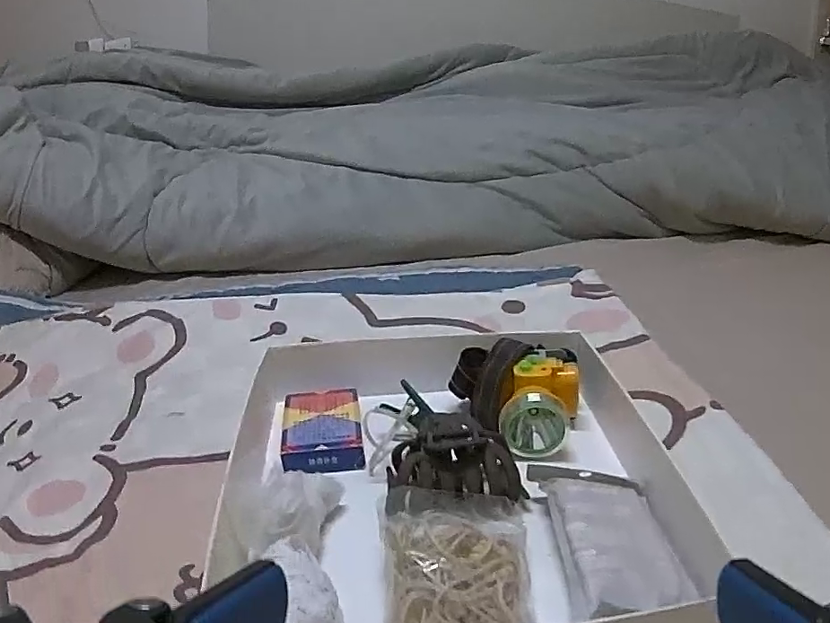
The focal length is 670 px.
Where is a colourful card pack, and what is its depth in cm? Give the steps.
Pixel: (321, 440)
Endpoints: (282, 436), (361, 428)
Size in pixels = √((361 - 282)² + (436 - 428)²) = 79 px
Real size ≈ 5.9 cm
Depth = focal length × real size / size in pixels = 670 × 5.9 / 79 = 50.0 cm
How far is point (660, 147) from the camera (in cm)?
94.5
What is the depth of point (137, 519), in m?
0.396
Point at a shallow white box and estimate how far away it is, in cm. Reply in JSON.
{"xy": [610, 440], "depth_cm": 50.4}
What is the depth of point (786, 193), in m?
0.969
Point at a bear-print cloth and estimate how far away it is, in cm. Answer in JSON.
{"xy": [72, 440], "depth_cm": 47.1}
